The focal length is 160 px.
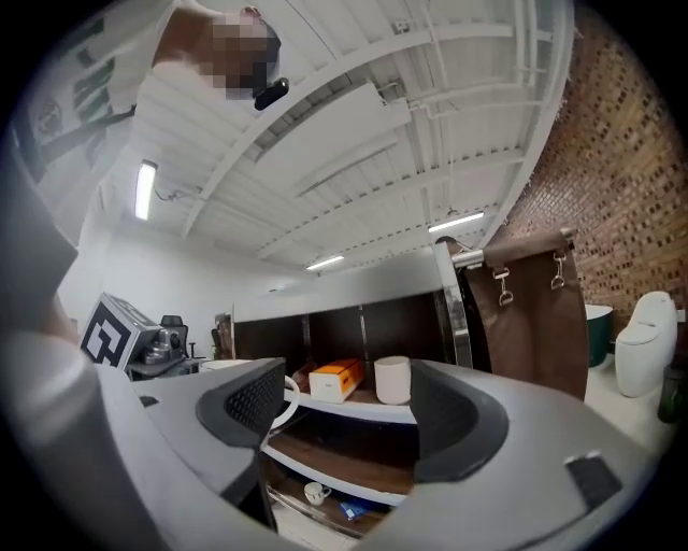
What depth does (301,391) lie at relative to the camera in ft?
1.349

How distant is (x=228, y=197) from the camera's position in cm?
201.7

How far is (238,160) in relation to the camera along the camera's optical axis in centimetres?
151.2

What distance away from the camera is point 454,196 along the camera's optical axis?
8.708 feet

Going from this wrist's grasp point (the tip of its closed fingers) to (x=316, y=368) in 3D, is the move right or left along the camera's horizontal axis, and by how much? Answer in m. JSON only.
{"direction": "left", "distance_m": 0.097}

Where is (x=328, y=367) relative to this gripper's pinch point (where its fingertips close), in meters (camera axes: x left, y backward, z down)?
(0.041, -0.301, 0.191)

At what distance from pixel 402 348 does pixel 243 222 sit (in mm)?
3263

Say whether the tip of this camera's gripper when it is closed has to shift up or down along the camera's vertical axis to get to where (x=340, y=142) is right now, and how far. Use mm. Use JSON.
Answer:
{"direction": "up", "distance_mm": 1370}

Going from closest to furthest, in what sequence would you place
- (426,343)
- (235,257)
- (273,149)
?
1. (426,343)
2. (273,149)
3. (235,257)

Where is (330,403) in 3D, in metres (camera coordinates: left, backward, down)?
(0.038, -0.338, 0.305)

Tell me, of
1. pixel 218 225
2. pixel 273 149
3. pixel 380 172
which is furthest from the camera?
pixel 218 225

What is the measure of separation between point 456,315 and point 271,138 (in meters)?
2.210

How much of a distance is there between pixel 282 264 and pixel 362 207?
10.158 feet

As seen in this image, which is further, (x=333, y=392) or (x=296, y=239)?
(x=296, y=239)

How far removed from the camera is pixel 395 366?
311mm

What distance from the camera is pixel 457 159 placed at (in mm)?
1836

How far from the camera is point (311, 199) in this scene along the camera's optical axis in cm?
249.1

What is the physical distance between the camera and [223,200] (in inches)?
80.57

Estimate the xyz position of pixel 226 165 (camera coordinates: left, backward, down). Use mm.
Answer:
(1375, -1391, -1293)

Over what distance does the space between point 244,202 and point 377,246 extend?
129.05 inches

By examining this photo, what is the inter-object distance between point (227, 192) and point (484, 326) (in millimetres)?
2940

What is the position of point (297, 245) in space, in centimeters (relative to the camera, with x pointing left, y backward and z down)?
(121.8, -391.2, -79.4)

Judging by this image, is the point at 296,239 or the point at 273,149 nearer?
the point at 273,149

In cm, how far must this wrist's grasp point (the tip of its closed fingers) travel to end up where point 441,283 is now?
21.3

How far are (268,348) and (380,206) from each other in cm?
293.6

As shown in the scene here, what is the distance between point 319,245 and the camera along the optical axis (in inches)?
165.35

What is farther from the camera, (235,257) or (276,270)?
(276,270)
